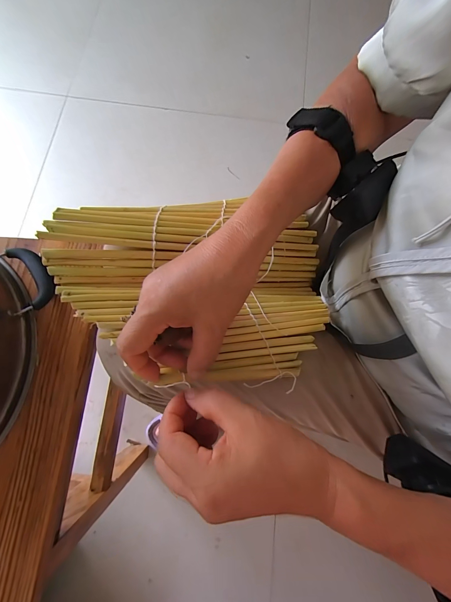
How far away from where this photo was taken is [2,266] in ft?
1.056

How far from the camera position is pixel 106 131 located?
2.938 ft

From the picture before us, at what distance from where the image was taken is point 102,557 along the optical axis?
61.8cm

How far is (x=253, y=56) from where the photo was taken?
1178mm

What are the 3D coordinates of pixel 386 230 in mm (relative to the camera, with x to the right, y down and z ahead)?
(131, -57, 219)

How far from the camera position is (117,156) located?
863mm

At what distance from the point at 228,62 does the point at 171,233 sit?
122.2 centimetres

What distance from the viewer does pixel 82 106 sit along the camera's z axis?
0.956 meters

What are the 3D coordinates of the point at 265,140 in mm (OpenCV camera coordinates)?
(133, -540, 906)

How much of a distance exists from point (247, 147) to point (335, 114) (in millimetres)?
774

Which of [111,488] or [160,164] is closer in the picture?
[111,488]

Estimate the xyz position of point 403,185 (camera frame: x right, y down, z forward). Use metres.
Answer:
(0.139, -0.090, 0.210)

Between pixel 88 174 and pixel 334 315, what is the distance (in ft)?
2.882

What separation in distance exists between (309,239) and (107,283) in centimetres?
22.5

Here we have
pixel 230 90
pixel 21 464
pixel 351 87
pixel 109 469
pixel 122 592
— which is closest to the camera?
pixel 351 87

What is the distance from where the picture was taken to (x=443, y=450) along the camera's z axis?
25.7 centimetres

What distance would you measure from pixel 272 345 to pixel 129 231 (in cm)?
18.2

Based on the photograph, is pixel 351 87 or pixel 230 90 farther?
pixel 230 90

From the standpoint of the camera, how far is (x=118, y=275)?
276mm

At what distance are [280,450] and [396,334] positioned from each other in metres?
0.153

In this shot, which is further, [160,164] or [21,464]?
[160,164]

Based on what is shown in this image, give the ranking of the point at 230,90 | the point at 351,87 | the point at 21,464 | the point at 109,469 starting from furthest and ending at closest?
the point at 230,90 > the point at 109,469 > the point at 21,464 > the point at 351,87

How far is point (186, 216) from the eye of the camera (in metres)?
0.292
